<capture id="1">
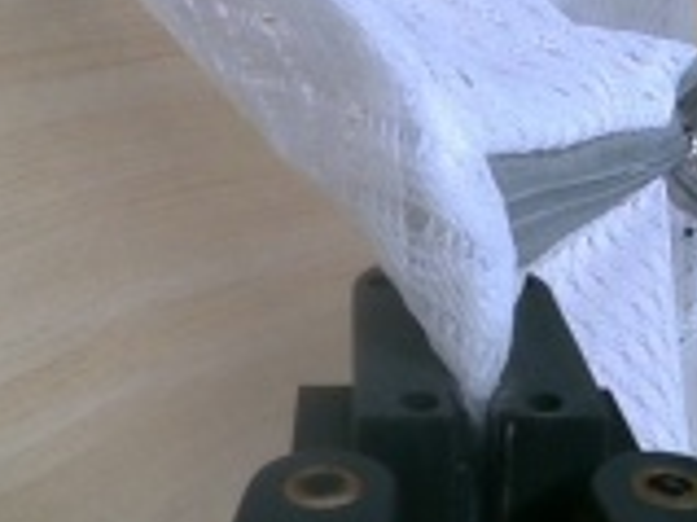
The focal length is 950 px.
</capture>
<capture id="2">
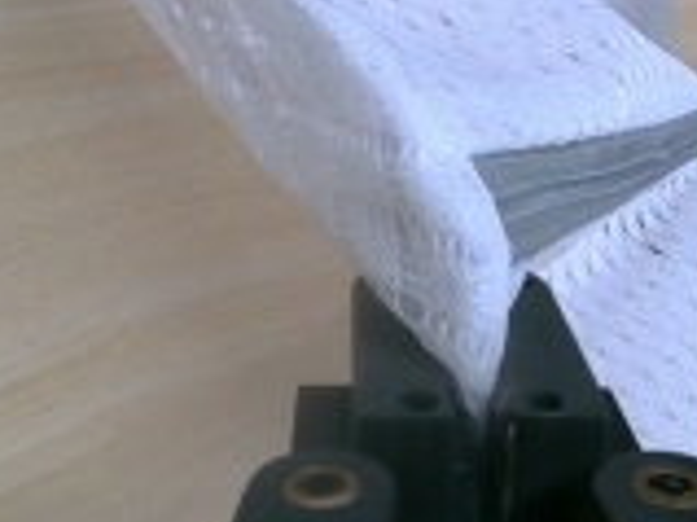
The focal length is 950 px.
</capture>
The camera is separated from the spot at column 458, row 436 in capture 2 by 8.1 cm.
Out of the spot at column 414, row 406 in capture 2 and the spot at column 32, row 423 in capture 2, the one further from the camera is the spot at column 32, row 423 in capture 2.
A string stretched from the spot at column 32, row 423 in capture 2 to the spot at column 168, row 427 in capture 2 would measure 2.4 cm.
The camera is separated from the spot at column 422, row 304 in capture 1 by 9.4 cm.
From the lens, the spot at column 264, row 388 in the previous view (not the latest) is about 17.0 cm away.
